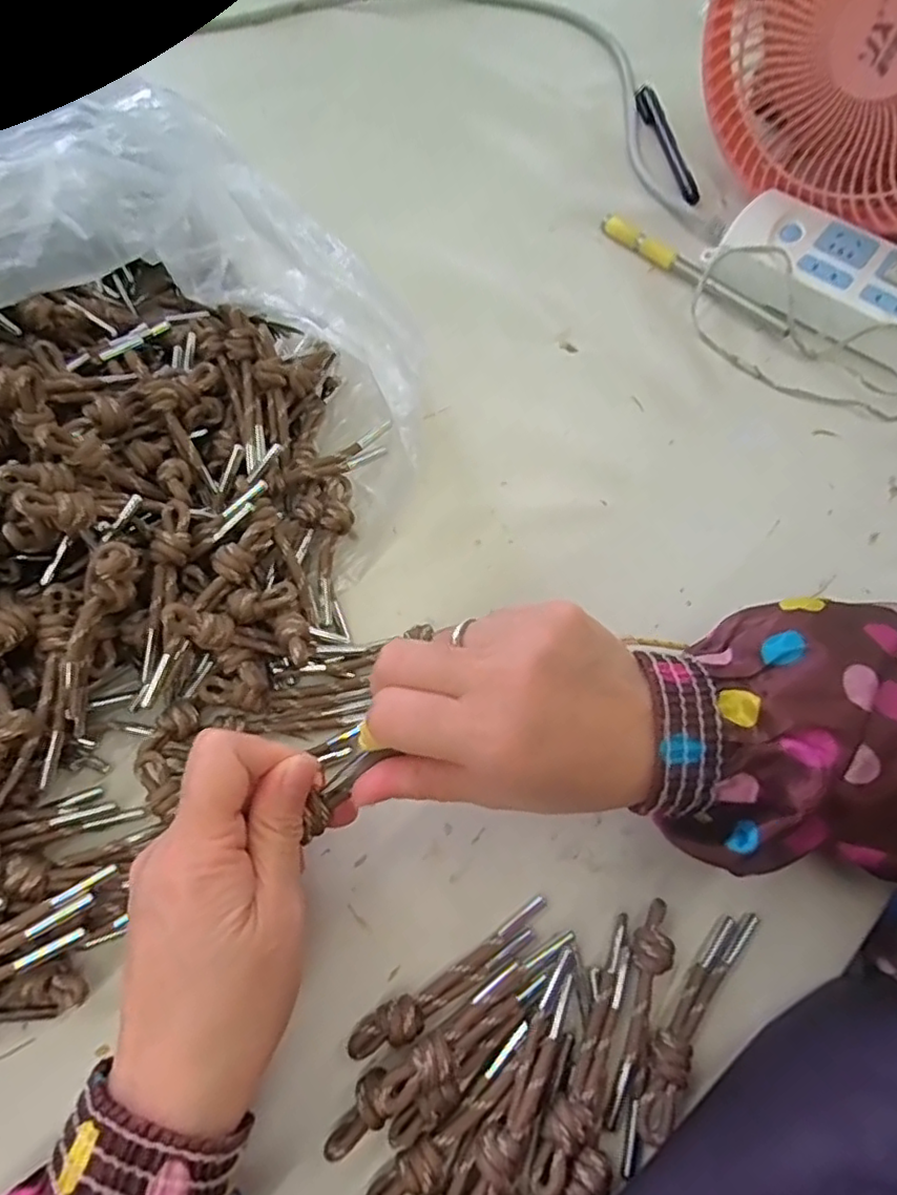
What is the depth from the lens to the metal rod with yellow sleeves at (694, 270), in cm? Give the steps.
Edges: (602, 221), (786, 330)
Real size across the view ≈ 14.4 cm
Size in the image = √((786 - 602)² + (330 - 221)²) = 214 px
Focal length ≈ 650 px
Depth = focal length × real size / size in the image = 650 × 14.4 / 214 = 43.7 cm
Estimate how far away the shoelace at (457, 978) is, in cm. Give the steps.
Edges: (346, 1045), (545, 905)
Real size across the view ≈ 9.8 cm
Size in the image = √((545 - 346)² + (1045 - 905)²) = 243 px
Depth = focal length × real size / size in the image = 650 × 9.8 / 243 = 26.2 cm
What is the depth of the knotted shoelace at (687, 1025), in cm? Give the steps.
Edges: (746, 914), (648, 1148)
Real size across the view ≈ 10.0 cm
Size in the image = √((746 - 648)² + (1148 - 914)²) = 254 px
Depth = focal length × real size / size in the image = 650 × 10.0 / 254 = 25.6 cm
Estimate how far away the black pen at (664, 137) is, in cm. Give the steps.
Edges: (638, 87), (697, 205)
Real size across the view ≈ 10.1 cm
Size in the image = √((697 - 638)² + (205 - 87)²) = 132 px
Depth = focal length × real size / size in the image = 650 × 10.1 / 132 = 49.7 cm
